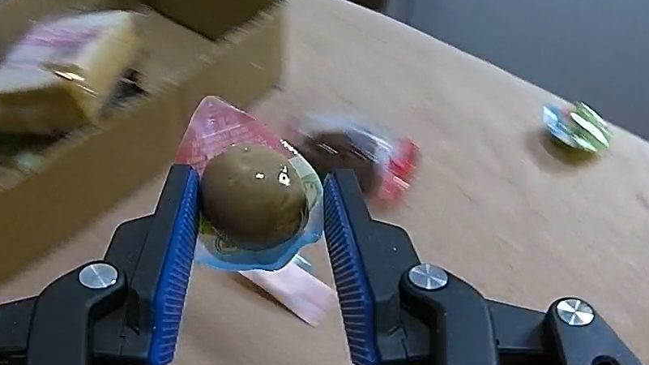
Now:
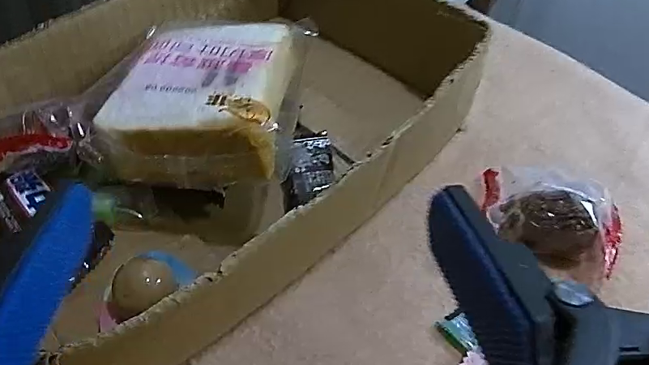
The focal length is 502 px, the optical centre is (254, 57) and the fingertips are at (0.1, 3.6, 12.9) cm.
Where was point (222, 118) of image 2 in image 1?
[54, 80]
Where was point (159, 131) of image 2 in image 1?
[16, 92]
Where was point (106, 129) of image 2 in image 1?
out of view
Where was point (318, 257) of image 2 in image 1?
[137, 182]
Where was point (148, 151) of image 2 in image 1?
[11, 107]
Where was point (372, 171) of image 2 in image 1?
[159, 111]
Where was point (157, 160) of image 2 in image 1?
[17, 113]
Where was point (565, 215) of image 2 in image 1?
[344, 148]
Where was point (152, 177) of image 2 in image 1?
[17, 126]
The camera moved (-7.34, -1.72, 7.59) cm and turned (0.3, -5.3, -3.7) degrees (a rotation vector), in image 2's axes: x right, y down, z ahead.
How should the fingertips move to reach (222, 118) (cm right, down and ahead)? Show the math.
Same point in image 1: (54, 80)
Lens distortion: too large to triangulate
Depth by eye ≈ 19.8 cm
Right of the camera = (x − centre x) × depth / focal length = (222 − 254) × 19.8 / 502 = -1.3 cm
Down from the camera = (y − centre y) × depth / focal length = (118 − 57) × 19.8 / 502 = 2.4 cm
From the fingertips = (right, down, depth) − fingertips = (-1.3, 2.4, 19.8) − (0.1, 3.6, 12.9) = (-1.4, -1.2, 6.9) cm
Between the fingers? no
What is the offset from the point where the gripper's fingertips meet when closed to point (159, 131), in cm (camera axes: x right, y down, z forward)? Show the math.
Same point in image 1: (16, 92)
Lens distortion: too large to triangulate
Depth by eye ≈ 20.2 cm
Right of the camera = (x − centre x) × depth / focal length = (159 − 254) × 20.2 / 502 = -3.8 cm
Down from the camera = (y − centre y) × depth / focal length = (131 − 57) × 20.2 / 502 = 3.0 cm
From the fingertips = (right, down, depth) − fingertips = (-3.8, 3.0, 20.2) − (0.1, 3.6, 12.9) = (-3.9, -0.6, 7.3) cm
Between the fingers? no
